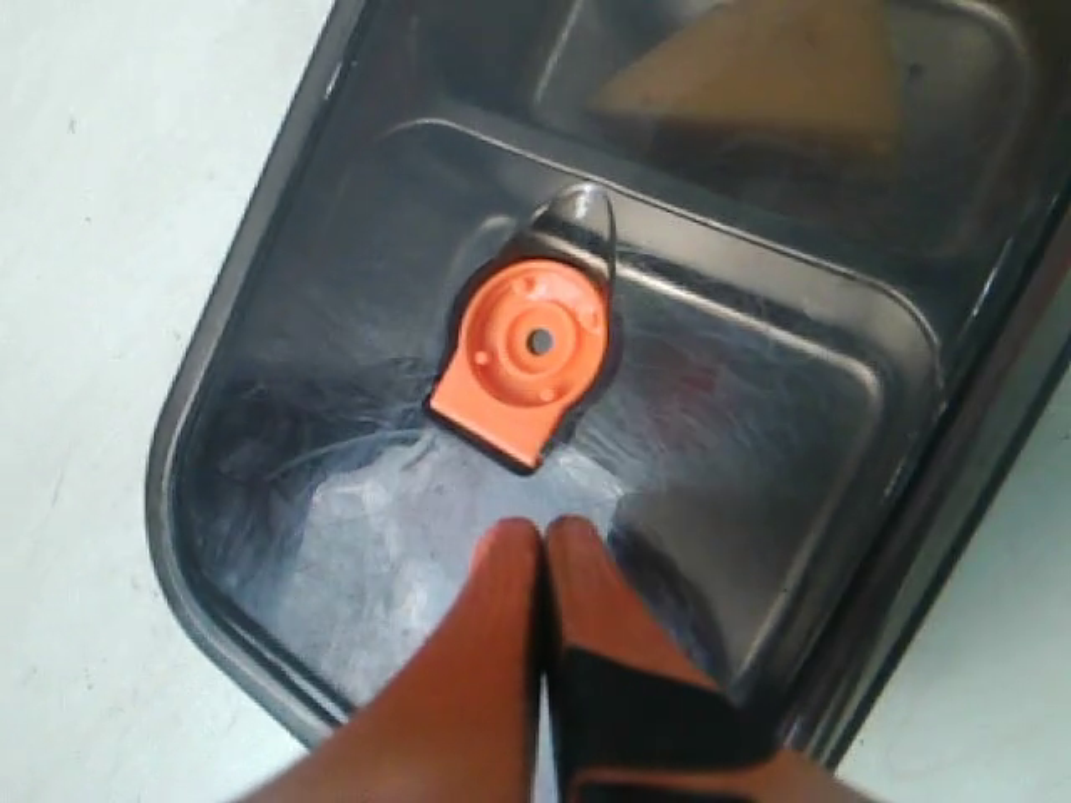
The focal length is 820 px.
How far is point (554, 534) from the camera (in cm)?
10.9
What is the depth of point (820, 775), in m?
0.06
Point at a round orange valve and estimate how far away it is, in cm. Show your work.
Pixel: (532, 335)
Endpoints: (477, 436), (574, 268)
Span in pixels = √((574 - 477)² + (436 - 268)²) = 194 px
Actual span ≈ 3.7 cm
Depth = focal length · actual span / span in pixels = 820 · 3.7 / 194 = 15.6 cm
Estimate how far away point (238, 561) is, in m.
0.18
